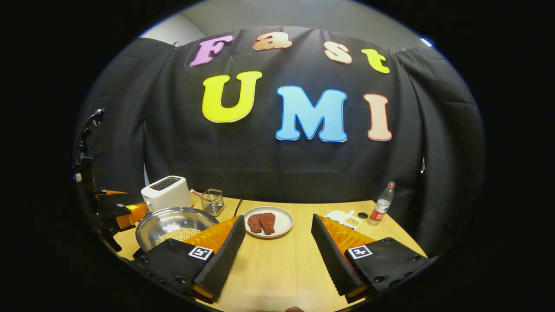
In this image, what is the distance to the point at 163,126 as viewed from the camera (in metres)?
0.634

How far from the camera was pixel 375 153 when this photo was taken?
64.2 centimetres

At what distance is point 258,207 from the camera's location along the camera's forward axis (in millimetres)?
566

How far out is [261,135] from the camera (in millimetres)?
662

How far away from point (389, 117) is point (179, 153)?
1.272 metres

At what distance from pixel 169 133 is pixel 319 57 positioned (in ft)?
3.350

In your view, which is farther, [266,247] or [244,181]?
[244,181]

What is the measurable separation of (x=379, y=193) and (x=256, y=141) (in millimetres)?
819

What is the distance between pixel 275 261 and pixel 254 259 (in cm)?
6.4

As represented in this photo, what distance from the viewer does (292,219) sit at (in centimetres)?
49.9

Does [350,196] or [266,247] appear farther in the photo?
[350,196]

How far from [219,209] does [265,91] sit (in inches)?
26.24

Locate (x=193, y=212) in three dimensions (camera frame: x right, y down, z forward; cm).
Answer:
(-26.2, 18.8, 34.1)

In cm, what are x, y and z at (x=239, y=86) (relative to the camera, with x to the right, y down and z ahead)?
(-19.9, -42.6, 61.2)

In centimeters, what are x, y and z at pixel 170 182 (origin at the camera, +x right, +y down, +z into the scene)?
(-42.6, 10.4, 42.4)

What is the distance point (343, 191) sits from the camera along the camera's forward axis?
697mm

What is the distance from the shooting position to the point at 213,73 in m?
0.590

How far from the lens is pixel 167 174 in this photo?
0.685 meters

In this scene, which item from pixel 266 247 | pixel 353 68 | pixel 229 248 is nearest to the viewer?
pixel 229 248

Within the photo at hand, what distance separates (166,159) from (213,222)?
667 mm

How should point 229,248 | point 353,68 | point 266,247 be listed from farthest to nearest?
point 353,68, point 266,247, point 229,248

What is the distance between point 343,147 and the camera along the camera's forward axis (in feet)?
2.141

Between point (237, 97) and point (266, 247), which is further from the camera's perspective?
point (237, 97)
